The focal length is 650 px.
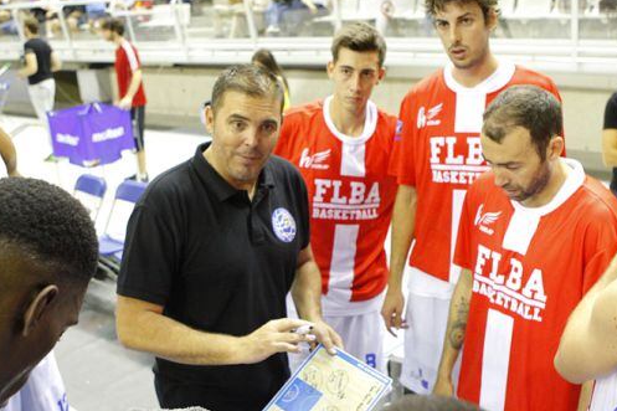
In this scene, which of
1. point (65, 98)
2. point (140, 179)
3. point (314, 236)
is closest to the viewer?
point (314, 236)

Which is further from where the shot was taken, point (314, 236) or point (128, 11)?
point (128, 11)

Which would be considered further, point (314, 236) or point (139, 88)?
point (139, 88)

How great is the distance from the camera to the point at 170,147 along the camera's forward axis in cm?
995

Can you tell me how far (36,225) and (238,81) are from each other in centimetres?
114

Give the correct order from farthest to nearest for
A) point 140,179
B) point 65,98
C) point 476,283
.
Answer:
1. point 65,98
2. point 140,179
3. point 476,283

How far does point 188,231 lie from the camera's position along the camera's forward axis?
198cm

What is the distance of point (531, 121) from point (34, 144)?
1030 cm

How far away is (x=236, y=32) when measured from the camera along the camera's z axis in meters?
10.2

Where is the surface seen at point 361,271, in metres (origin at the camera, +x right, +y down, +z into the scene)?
(0.26, 0.32, 3.12)

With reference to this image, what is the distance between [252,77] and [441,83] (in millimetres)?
1113

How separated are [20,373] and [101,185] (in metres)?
4.58

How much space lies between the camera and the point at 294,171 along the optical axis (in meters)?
2.39

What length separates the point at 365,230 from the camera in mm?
3115

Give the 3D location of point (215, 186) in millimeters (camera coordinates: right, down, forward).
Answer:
(-291, -57, 2038)

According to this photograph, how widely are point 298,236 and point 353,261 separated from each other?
2.91 ft

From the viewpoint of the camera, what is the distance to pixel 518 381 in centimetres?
223

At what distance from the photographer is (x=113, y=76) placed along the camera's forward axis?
13034 millimetres

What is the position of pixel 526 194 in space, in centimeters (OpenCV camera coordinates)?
(72, -4, 216)

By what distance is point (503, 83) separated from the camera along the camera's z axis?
2.80m

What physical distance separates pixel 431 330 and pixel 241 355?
4.56 feet

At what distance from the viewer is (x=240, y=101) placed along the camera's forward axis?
2.08 meters
